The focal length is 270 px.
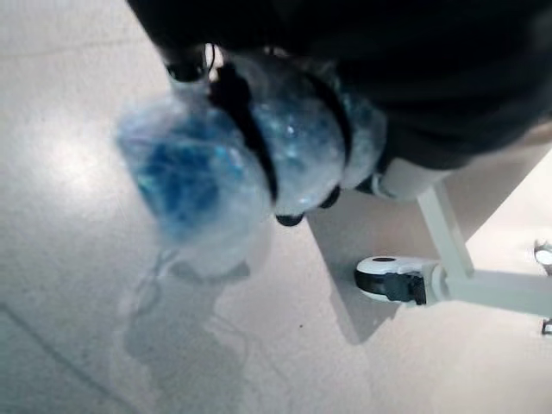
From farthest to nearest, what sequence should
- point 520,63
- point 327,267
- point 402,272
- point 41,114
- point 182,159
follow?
point 327,267 > point 402,272 > point 41,114 > point 182,159 > point 520,63

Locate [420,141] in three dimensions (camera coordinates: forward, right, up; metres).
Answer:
(0.089, 0.046, 0.027)

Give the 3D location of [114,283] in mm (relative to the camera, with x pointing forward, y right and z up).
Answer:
(352, -219, -79)

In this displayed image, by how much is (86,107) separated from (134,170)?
35.2 cm

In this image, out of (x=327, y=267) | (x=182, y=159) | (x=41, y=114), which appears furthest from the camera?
(x=327, y=267)

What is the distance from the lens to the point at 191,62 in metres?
0.101

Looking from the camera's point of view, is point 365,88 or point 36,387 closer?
point 365,88

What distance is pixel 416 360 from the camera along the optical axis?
24.23 inches

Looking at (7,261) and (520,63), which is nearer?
(520,63)

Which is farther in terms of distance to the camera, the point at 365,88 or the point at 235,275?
the point at 235,275

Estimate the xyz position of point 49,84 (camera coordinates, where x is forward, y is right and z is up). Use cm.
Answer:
(34.1, -29.7, 17.7)

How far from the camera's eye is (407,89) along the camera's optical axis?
0.084 metres

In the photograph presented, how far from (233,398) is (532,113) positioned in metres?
0.469

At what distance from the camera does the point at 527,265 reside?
98.1 cm

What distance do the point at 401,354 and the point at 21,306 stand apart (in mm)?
663

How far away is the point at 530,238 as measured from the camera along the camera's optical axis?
1.017m

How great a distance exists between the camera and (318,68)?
0.117 meters

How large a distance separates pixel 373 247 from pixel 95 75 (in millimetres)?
568

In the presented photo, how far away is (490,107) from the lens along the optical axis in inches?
3.28

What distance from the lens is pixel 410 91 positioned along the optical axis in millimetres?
85

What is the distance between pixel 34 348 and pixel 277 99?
0.398 meters

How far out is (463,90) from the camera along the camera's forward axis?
0.080 meters

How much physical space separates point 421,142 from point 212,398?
44.3 centimetres
